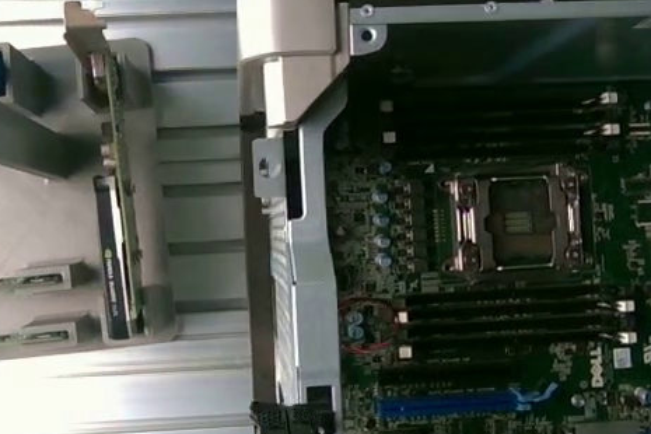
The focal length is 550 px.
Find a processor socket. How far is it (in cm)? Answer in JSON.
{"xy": [518, 221], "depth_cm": 36.3}
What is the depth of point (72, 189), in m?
0.370
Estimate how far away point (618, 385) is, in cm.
36.4
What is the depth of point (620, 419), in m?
0.362
